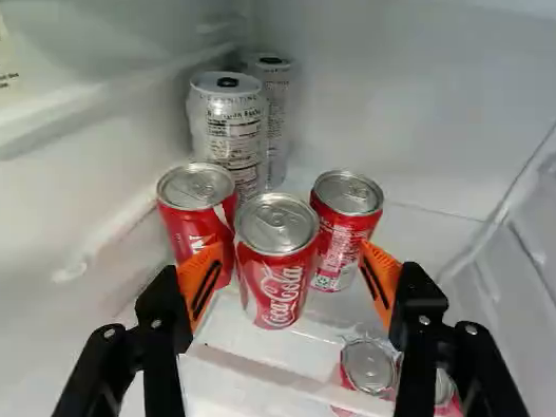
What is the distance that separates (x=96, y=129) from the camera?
0.495ft

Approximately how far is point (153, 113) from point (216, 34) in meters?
0.109

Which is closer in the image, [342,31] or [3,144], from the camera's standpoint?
[3,144]

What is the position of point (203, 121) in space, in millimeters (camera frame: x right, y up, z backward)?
(-59, 68, -199)

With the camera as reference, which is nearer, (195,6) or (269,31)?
(195,6)

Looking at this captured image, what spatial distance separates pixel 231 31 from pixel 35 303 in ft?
0.883

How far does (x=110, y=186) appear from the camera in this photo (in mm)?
171

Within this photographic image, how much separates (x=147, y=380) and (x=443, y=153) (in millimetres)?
353

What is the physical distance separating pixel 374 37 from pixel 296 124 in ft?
0.422

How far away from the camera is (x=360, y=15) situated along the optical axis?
0.247m

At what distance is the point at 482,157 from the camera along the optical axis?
29.0 centimetres

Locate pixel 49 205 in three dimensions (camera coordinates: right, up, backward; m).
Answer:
(-0.121, 0.002, -0.138)

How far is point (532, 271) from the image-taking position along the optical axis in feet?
0.880

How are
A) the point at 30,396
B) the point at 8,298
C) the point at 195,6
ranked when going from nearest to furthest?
the point at 8,298 < the point at 30,396 < the point at 195,6

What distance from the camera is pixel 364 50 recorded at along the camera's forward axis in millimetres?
263

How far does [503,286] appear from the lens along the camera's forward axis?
0.303 metres

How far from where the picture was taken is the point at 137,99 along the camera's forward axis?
171 millimetres
